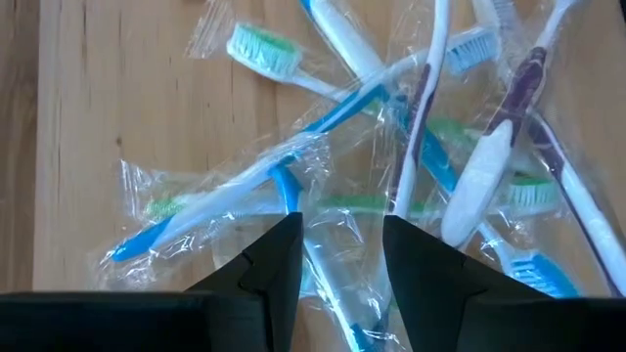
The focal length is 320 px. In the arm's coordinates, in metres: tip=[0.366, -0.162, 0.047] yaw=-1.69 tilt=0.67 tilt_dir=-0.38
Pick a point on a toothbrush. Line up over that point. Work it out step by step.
Toothbrush: at (483, 171)
Where the gripper would land: (328, 240)
Error right in the image ≈ 0.061 m
Error up in the image ≈ 0.027 m
Image right, in the arm's axes = (cos(yaw), sin(yaw)) = (cos(-1.69), sin(-1.69)) = (-0.119, -0.993)
Image up, in the arm's axes = (-sin(yaw), cos(yaw)) = (0.993, -0.119)
Move = error right × image right + error up × image up = 0.061 × (-0.119, -0.993) + 0.027 × (0.993, -0.119) = (0.020, -0.064) m
Target = tip + move = (0.366, -0.162) + (0.020, -0.064) = (0.386, -0.226) m
Distance to move = √(0.020² + (-0.064)²) = 0.067 m
Lined up already (within 0.02 m)? 0.067 ≥ 0.02, so no
